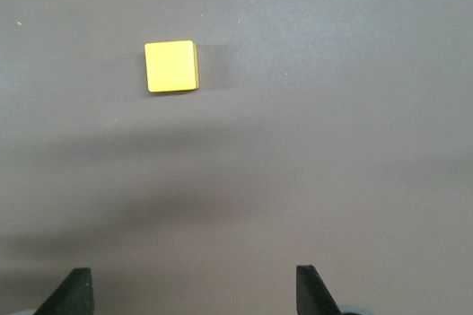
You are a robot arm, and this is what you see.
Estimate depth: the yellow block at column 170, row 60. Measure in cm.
roughly 36.6 centimeters
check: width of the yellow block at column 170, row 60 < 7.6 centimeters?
yes
